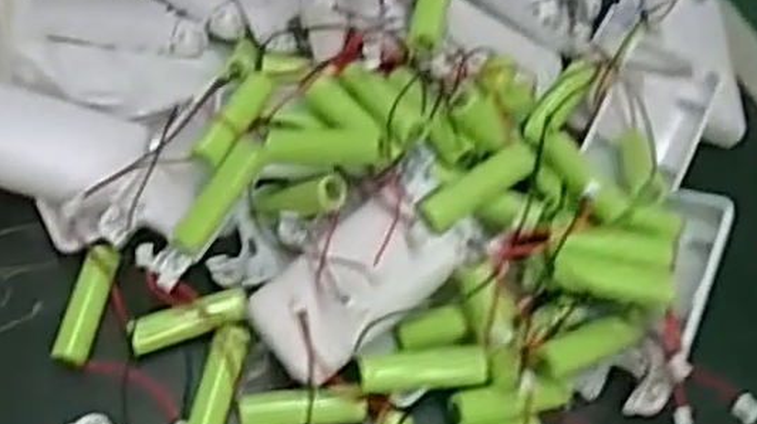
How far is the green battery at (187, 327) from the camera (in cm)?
37.2
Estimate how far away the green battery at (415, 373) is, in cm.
35.4
